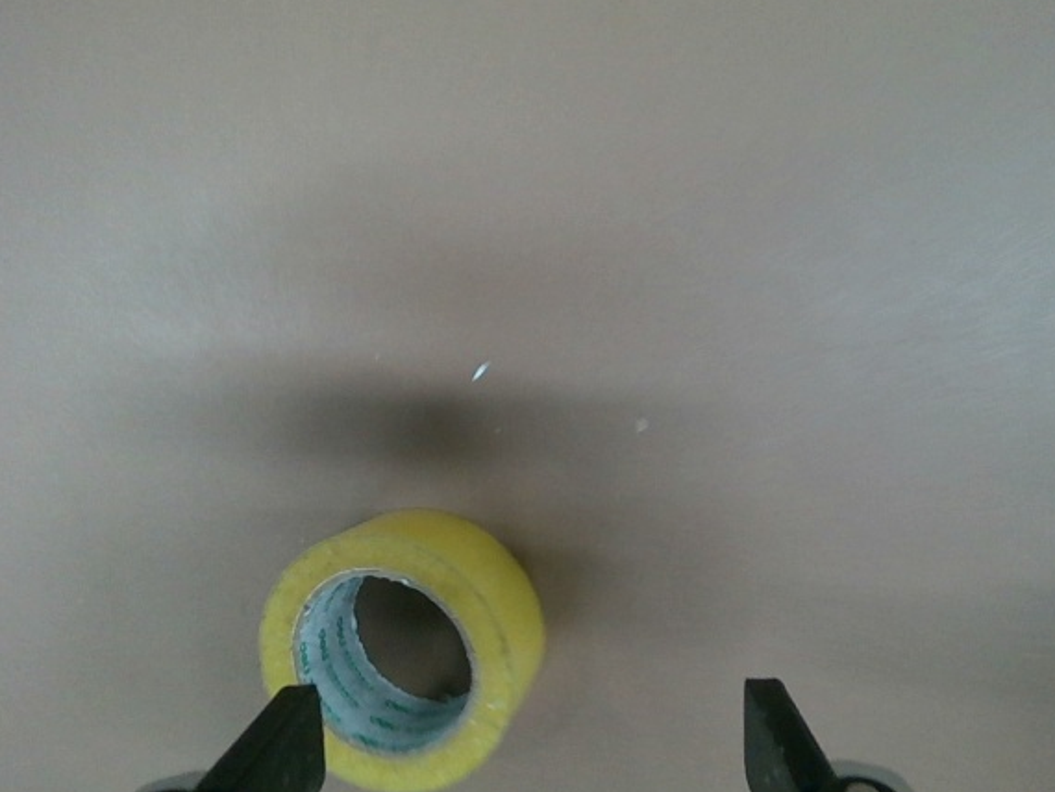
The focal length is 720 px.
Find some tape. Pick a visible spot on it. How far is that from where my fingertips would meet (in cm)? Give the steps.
Where the fingertips would meet: pixel (534, 694), depth ≈ 16.4 cm
Tape: pixel (395, 741), depth ≈ 27.4 cm
Forward = object depth − fingertip depth = 27.4 − 16.4 = 11.0 cm
Right of the fingertips ≈ -6.1 cm
Down from the fingertips ≈ 5.9 cm
Total distance = √(forward² + right² + down²) = √(11.0² + (-6.1)² + 5.9²) = 13.9 cm
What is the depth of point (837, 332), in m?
0.27
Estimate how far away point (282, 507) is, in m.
0.33
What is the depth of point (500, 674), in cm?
25.4
